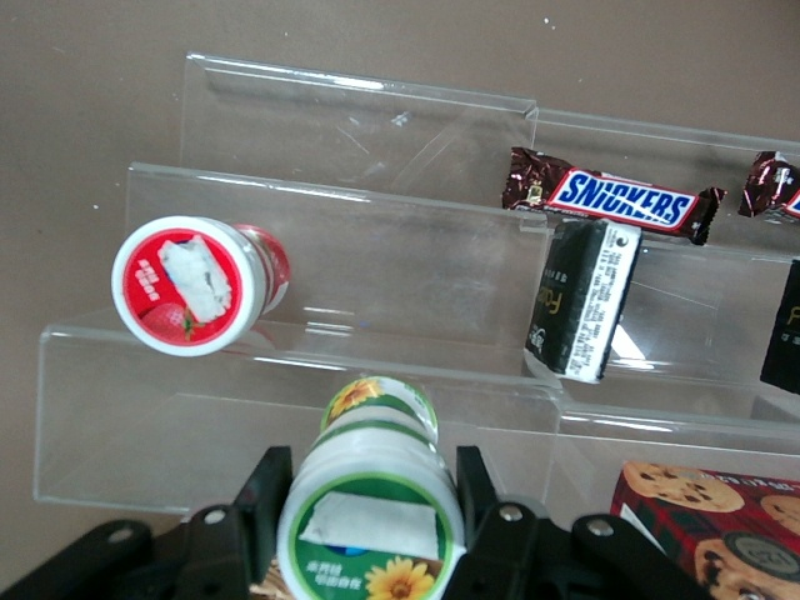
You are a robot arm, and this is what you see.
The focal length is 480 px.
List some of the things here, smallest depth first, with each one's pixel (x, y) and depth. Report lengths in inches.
red cookie box: [738, 535]; 6.8 in
red and white container: [183, 285]; 7.1 in
snickers chocolate bar: [535, 180]; 12.2 in
snickers chocolate bar: [771, 183]; 12.3 in
clear acrylic display stand: [383, 198]; 13.7 in

